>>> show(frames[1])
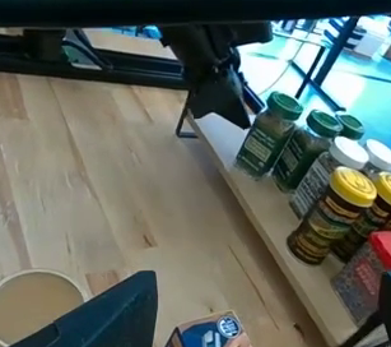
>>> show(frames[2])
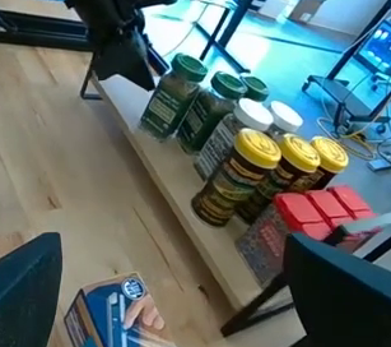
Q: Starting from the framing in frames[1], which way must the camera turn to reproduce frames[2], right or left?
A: right
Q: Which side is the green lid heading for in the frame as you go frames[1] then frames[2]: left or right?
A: left
